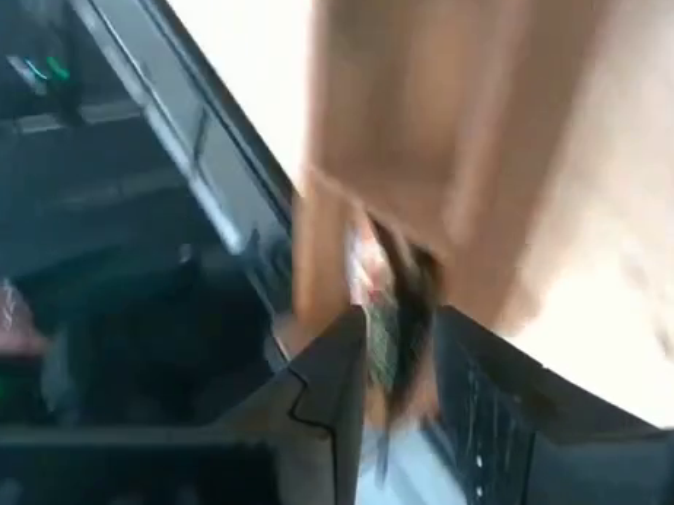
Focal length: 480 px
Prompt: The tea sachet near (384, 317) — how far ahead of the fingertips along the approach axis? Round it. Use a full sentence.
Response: To be level with the tea sachet near (384, 317), the gripper must still advance 6 centimetres.

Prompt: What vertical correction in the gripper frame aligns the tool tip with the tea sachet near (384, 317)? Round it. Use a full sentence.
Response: The up/down move of the end effector in its own frame that lines it up with the tea sachet near (384, 317) is 3 centimetres down.

